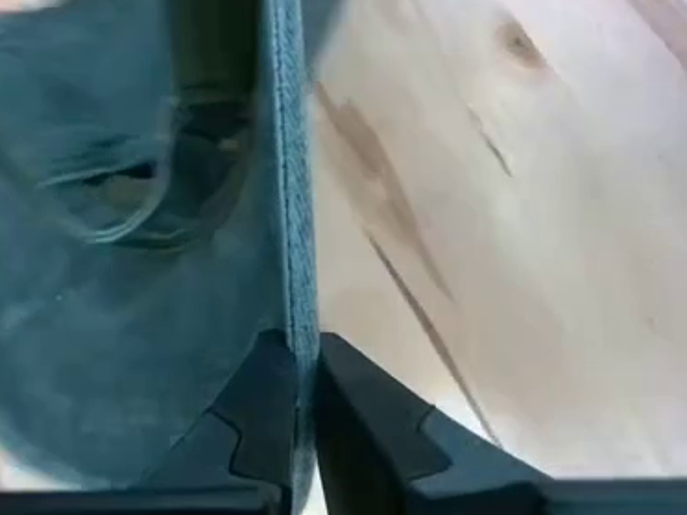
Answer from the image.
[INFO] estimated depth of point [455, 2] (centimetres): 23.9
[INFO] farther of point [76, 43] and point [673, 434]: point [76, 43]
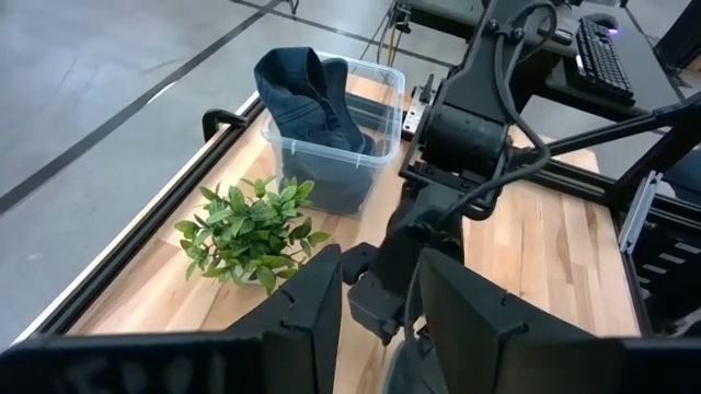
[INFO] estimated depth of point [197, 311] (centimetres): 44.6
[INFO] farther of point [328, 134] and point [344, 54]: point [344, 54]
